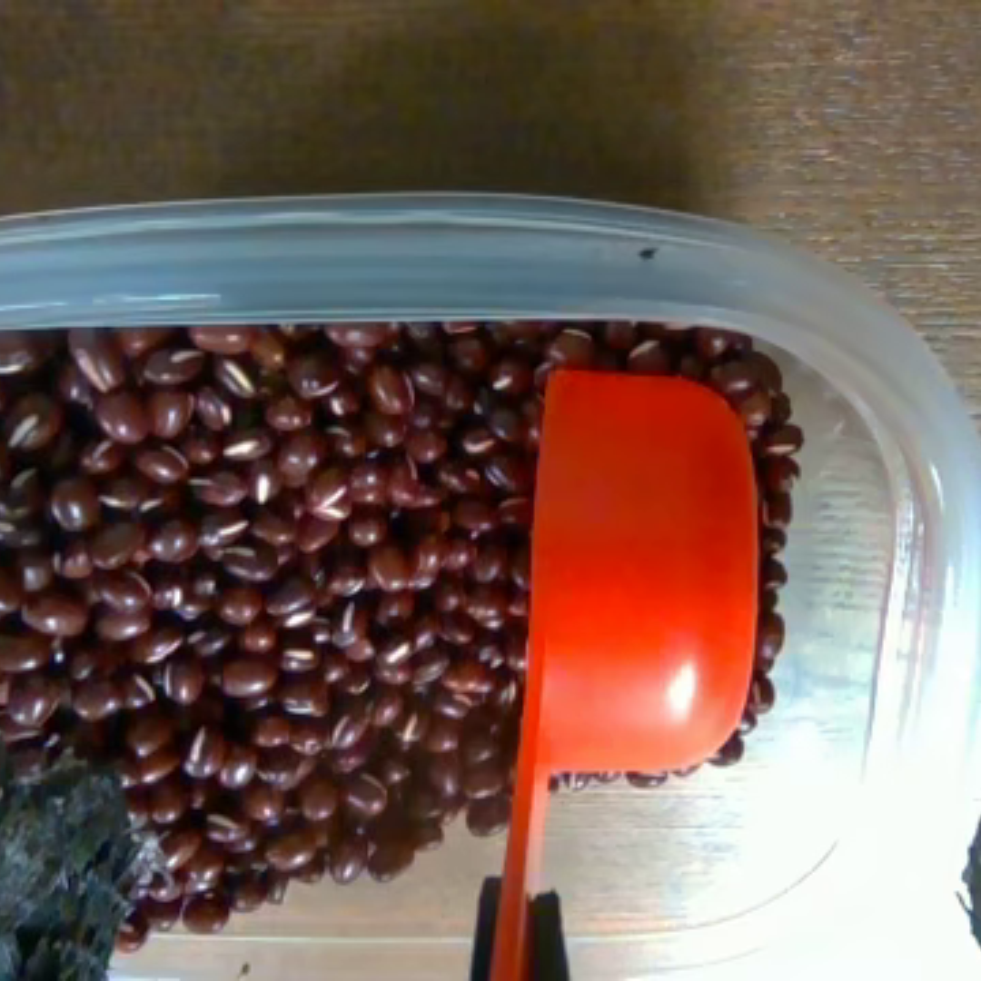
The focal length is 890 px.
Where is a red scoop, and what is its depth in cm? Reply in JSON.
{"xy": [639, 570], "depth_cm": 10.8}
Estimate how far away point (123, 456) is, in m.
0.116
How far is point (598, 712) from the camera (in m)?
0.111
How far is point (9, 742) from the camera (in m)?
0.122
